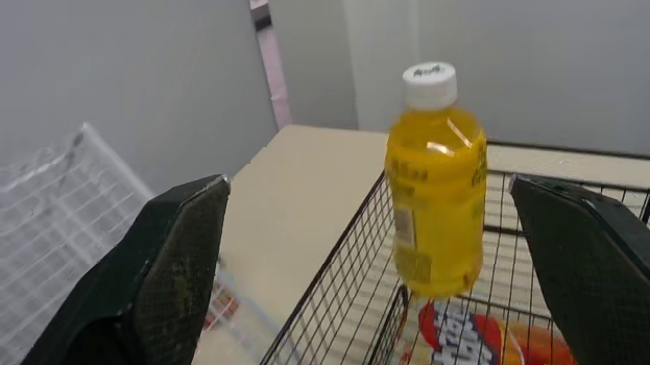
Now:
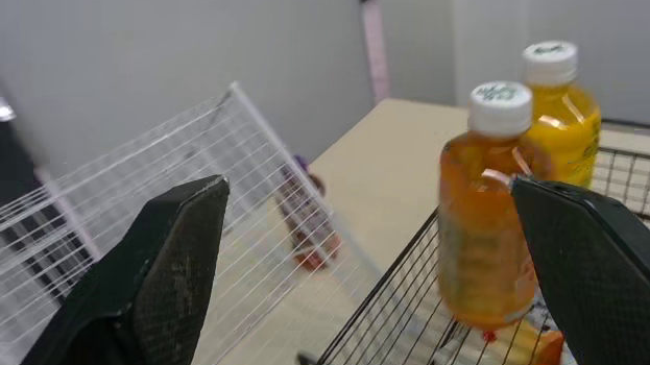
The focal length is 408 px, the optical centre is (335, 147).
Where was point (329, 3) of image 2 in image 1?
[220, 29]
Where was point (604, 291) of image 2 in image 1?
on the gripper
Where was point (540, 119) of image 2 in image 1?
[428, 154]
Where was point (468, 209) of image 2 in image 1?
moved
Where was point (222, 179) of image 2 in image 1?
on the gripper
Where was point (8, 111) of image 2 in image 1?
out of view
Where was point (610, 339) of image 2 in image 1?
on the gripper
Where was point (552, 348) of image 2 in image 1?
out of view
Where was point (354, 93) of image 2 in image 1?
[254, 122]
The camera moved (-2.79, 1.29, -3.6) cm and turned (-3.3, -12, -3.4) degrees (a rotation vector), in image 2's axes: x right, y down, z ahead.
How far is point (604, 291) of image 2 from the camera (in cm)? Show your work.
Same point in image 1: it moves with the camera, so can't triangulate
Depth by eye ≈ 6.8 cm
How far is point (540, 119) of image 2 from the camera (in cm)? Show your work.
Same point in image 1: (428, 154)
Lens distortion: small
With the camera's turn undone = (428, 154) rotated by (3.3, 12, 3.4) degrees = (524, 139)
Shift in y = 139 - 119 = 20 px
Pixels from centre = 139 - 147 = -8 px
Depth = (focal length * move down - pixels from centre * move ahead) / shift = (408 * 1.29 - (-8) * (-3.6)) / 20 = (526.32 - 28.8) / 20 = 497.52 / 20 = 24.9 cm
